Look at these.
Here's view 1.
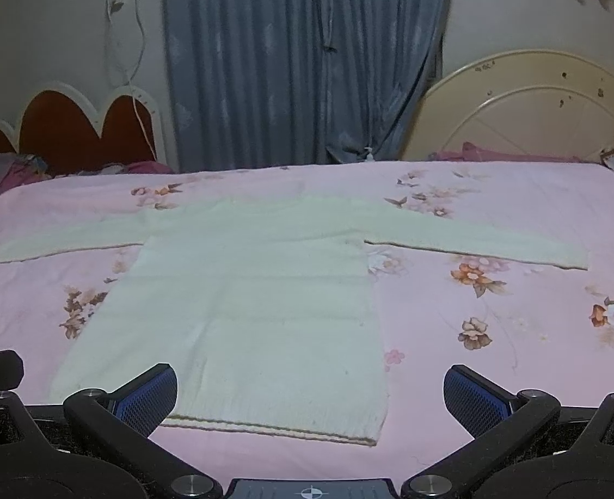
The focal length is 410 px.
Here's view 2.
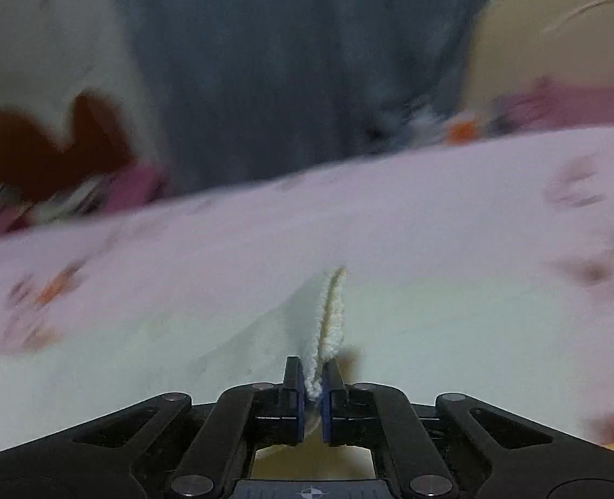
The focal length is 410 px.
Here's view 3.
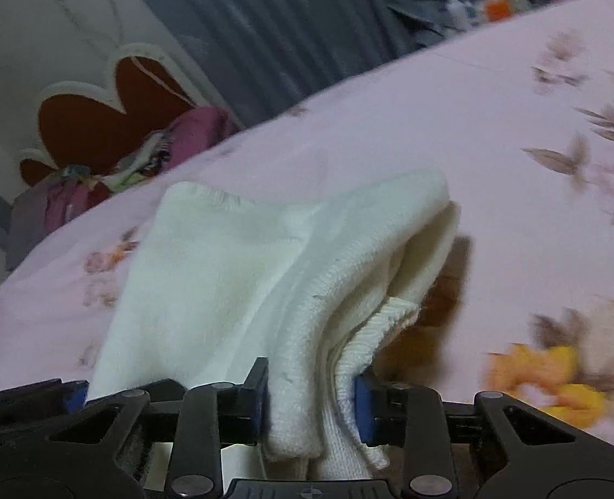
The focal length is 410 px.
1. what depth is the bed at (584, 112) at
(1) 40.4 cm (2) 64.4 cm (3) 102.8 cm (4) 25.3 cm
4
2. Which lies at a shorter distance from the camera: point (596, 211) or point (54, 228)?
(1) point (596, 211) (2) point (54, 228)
1
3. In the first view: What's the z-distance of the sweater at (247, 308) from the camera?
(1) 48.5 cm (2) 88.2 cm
1
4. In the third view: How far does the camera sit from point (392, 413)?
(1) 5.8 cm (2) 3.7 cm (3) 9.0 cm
3
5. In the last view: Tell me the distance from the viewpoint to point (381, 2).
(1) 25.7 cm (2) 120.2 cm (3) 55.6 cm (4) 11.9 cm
2
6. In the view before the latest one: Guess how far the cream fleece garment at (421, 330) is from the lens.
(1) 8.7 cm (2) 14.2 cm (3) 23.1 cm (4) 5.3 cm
3
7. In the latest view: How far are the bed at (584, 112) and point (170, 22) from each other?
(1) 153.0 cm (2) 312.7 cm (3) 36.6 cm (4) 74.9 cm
1
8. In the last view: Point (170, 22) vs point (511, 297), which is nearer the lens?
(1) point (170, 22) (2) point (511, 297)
2
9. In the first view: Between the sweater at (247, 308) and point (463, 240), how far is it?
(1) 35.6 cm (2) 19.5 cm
1
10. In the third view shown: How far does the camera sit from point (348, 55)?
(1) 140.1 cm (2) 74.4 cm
1
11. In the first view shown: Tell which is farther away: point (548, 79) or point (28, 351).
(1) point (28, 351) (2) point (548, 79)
2
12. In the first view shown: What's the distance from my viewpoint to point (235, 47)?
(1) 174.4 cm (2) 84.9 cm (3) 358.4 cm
1
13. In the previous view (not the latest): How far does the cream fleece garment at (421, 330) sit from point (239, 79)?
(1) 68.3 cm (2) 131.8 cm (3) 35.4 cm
2
